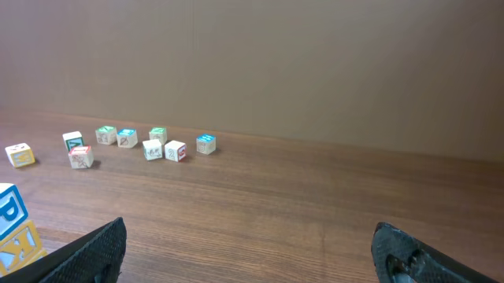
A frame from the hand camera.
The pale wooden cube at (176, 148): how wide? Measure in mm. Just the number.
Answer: 39
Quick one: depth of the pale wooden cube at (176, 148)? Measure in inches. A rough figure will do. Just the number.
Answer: 20
